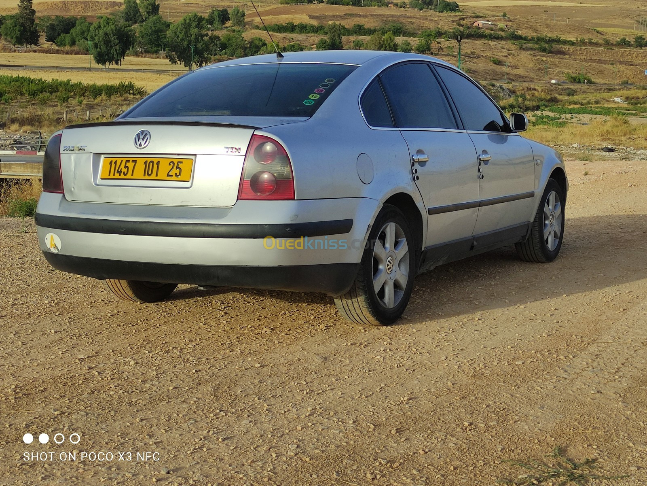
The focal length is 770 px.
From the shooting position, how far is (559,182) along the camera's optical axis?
7.10m

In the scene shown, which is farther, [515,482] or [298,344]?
[298,344]

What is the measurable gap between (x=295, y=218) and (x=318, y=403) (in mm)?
950

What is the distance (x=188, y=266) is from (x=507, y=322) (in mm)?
2063

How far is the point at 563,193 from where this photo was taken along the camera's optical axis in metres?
7.10

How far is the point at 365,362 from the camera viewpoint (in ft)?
13.2

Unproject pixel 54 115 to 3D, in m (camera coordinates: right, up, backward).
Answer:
(-17.85, 8.48, -51.16)

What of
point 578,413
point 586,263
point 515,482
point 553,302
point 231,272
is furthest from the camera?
point 586,263

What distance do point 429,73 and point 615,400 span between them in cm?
284

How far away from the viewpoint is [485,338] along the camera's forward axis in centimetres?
447

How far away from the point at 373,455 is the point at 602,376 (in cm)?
151

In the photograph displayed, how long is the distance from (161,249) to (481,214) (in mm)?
2528

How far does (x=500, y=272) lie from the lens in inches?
251

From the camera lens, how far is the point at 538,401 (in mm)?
3459

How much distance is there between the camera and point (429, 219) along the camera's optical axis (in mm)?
4902

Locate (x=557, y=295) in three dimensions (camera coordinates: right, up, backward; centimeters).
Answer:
(170, -38, -558)

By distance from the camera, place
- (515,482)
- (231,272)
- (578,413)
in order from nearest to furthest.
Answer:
1. (515,482)
2. (578,413)
3. (231,272)

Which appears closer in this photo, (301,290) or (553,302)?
(301,290)

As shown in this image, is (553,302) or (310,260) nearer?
(310,260)

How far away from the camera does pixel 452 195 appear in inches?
202

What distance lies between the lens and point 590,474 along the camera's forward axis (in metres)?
2.74

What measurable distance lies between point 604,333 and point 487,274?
1769mm

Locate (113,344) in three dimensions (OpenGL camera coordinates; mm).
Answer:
(-1177, -565, -4312)
